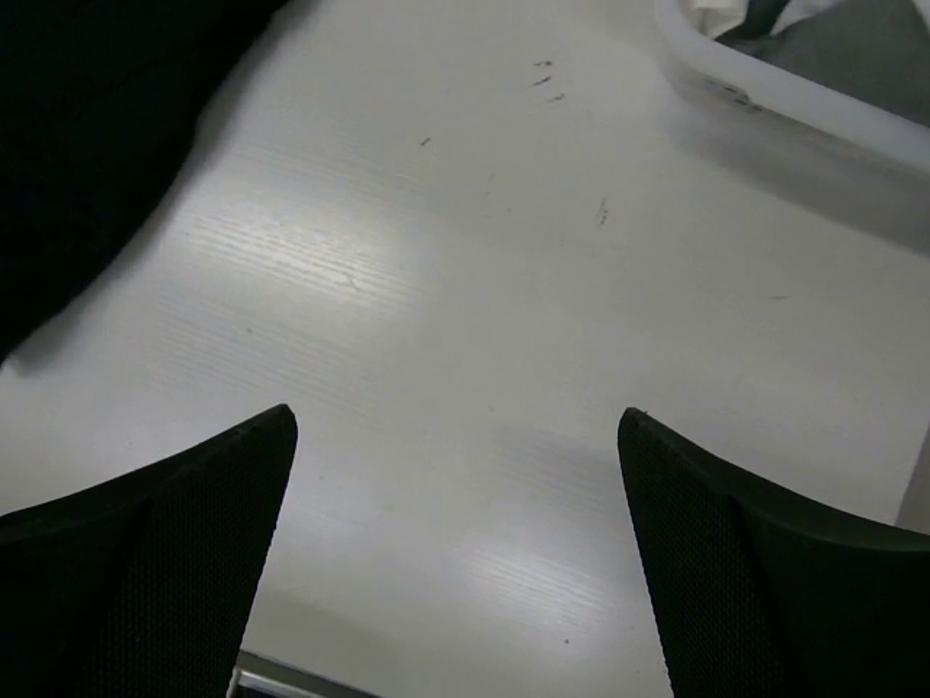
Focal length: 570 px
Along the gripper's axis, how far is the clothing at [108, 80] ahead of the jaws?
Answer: 25.3 cm.
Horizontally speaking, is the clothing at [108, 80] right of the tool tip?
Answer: No.
